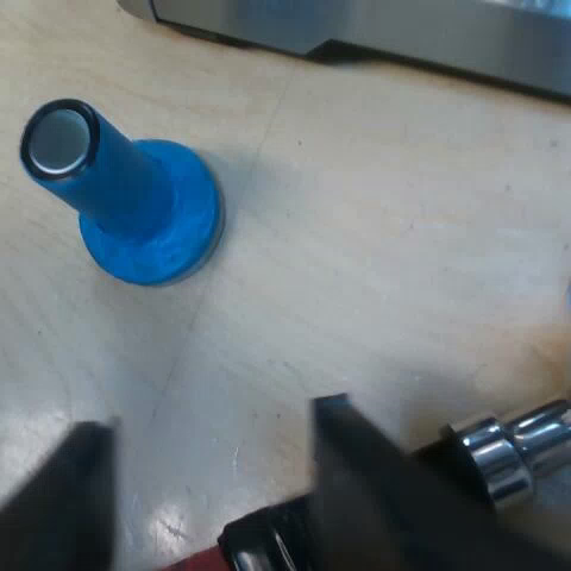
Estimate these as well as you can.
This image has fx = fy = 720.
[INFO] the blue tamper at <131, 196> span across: 1.6 in.
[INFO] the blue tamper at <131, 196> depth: 8.2 in.
